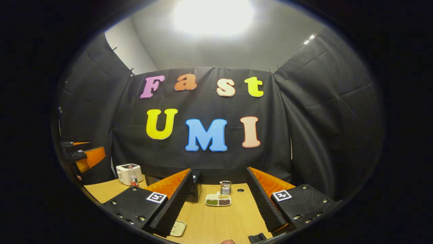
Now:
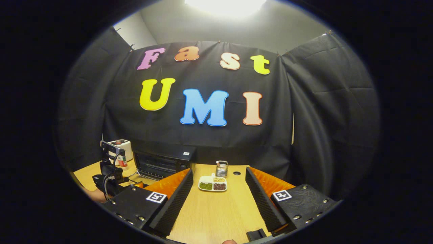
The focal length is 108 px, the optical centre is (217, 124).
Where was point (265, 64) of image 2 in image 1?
[258, 86]
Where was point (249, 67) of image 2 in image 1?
[243, 91]
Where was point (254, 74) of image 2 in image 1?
[249, 97]
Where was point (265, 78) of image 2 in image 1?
[259, 100]
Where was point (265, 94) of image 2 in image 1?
[261, 116]
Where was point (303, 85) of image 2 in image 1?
[296, 102]
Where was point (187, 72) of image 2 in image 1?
[187, 102]
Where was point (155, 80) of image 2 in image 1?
[159, 110]
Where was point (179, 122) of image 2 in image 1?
[184, 149]
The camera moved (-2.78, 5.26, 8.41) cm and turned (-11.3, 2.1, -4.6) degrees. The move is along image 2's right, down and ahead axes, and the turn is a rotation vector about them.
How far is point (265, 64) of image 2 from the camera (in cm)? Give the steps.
Same point in image 1: (258, 86)
Lens distortion: too large to triangulate
Depth by eye ≈ 77.8 cm
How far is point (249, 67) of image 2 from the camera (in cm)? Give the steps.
Same point in image 1: (243, 91)
Lens distortion: too large to triangulate
Depth by eye ≈ 76.2 cm
